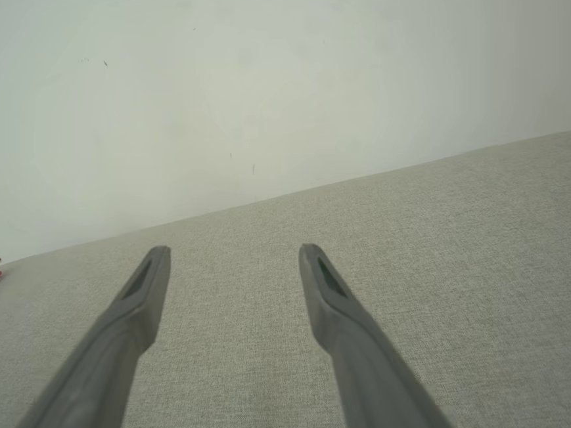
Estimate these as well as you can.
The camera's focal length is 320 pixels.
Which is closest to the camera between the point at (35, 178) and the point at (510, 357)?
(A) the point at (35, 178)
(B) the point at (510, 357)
(B) the point at (510, 357)

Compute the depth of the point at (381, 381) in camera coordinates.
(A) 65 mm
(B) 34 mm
(A) 65 mm

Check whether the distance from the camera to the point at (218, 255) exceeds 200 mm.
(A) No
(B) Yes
(B) Yes

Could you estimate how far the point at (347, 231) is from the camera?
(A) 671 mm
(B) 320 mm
(B) 320 mm

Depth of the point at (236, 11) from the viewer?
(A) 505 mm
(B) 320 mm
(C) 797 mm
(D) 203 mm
(A) 505 mm

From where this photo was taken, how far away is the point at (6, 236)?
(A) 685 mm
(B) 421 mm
(A) 685 mm

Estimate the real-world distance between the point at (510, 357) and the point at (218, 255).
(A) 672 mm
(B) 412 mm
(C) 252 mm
(C) 252 mm

